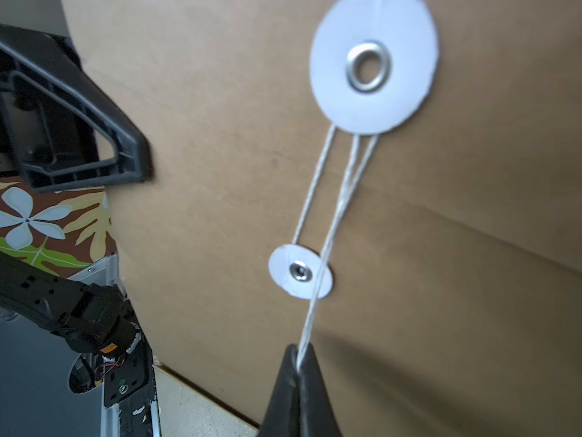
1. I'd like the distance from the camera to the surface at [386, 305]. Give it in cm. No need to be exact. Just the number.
8
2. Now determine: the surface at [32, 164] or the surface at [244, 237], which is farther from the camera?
surface at [32, 164]
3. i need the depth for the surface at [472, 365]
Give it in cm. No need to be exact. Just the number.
7
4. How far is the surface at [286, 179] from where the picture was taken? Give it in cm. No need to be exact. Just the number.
7
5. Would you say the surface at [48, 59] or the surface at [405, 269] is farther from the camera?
surface at [48, 59]
